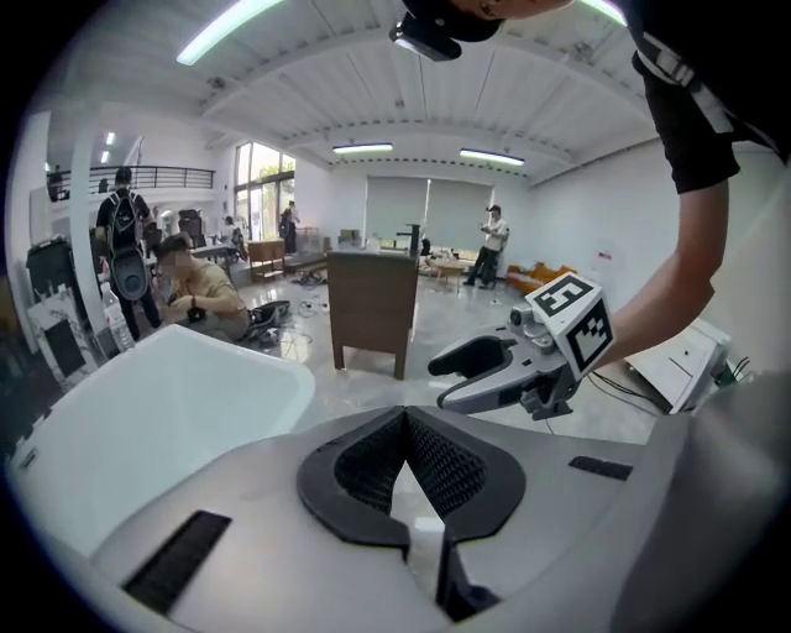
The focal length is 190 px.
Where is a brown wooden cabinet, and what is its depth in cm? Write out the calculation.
Pixel: (371, 304)
Edges: (331, 314), (415, 317)
Apparent size = √((415 − 331)² + (317 − 314)²) = 84 px
True size ≈ 48.9 cm
Depth = focal length × true size / apparent size = 190 × 48.9 / 84 = 110.6 cm
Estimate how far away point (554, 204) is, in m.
3.191
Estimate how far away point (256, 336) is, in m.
1.327
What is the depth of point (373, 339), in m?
1.111
